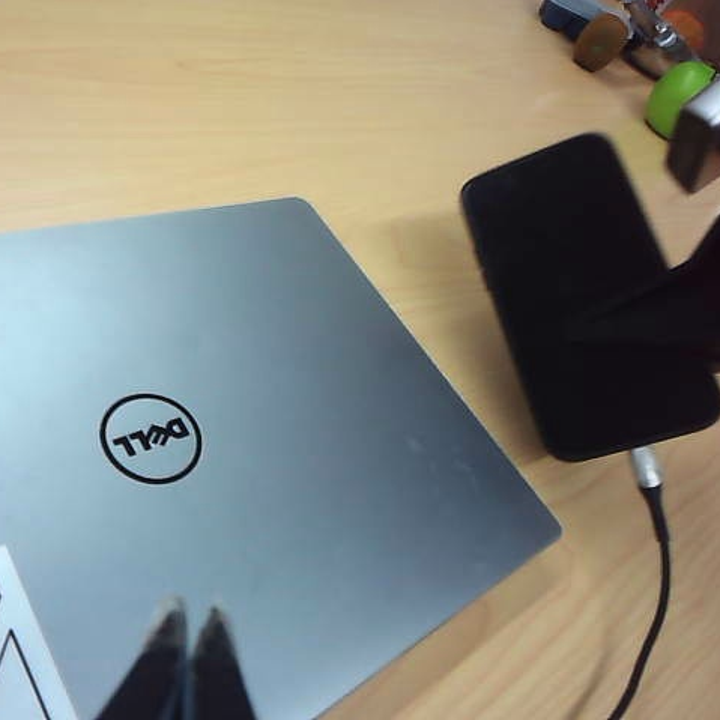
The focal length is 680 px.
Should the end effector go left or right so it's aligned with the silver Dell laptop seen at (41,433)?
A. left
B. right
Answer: A
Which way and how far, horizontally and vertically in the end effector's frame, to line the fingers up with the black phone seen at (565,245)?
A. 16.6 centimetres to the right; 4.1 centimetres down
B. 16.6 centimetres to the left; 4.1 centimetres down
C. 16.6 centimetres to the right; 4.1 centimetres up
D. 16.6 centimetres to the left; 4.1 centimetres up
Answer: A
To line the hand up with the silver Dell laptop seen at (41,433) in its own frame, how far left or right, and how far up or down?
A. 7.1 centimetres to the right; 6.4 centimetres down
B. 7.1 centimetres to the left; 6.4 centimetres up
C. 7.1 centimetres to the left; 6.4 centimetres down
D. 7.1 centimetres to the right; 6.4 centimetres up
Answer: C
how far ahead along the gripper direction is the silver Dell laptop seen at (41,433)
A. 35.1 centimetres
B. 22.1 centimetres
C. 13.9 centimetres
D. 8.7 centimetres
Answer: C
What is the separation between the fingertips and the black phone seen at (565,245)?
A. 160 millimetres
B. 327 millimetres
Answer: B
